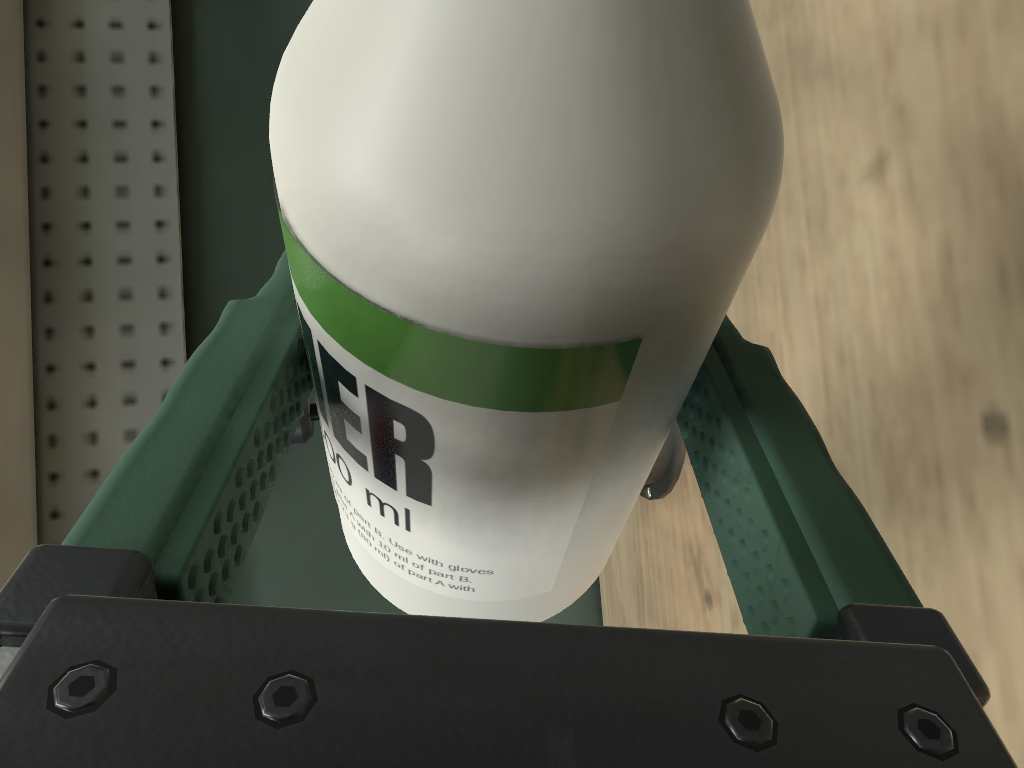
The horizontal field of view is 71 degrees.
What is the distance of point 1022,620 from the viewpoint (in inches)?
7.22

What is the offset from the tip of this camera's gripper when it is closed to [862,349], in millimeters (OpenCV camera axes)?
(119, 14, 72)

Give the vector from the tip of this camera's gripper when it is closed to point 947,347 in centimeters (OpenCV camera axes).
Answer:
(12.6, 1.5, 3.6)

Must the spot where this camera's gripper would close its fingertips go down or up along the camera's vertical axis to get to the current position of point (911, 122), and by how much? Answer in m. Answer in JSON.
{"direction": "up", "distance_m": 0.052}

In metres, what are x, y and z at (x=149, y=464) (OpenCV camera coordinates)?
(-0.045, 0.010, 0.089)

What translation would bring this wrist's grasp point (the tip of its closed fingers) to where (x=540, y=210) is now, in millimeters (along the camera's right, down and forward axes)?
(5, 7, -92)

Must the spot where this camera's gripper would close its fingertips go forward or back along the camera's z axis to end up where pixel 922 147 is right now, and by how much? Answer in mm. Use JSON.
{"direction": "forward", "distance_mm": 40}

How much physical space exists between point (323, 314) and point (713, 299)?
0.171ft

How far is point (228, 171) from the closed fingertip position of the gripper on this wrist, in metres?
0.47

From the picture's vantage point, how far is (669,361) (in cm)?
9.7

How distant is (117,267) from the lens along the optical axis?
51.5cm

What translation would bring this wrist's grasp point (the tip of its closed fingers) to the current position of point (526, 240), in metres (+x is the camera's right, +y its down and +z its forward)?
(0.004, 0.010, -0.091)

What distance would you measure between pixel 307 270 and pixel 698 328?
52 mm

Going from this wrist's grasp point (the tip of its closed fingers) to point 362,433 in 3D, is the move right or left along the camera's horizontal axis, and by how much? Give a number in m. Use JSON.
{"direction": "left", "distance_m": 0.021}

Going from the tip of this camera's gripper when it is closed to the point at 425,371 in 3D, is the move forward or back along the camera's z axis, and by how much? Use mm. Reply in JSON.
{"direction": "back", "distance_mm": 75}

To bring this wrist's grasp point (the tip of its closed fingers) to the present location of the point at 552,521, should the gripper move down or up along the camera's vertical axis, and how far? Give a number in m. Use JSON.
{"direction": "down", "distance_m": 0.049}

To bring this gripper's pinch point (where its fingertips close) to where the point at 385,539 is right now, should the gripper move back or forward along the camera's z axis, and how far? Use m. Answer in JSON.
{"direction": "back", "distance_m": 0.028}

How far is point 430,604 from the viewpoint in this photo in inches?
6.08

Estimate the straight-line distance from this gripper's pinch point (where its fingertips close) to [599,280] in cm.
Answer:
8.9

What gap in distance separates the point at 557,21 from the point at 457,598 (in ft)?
0.37
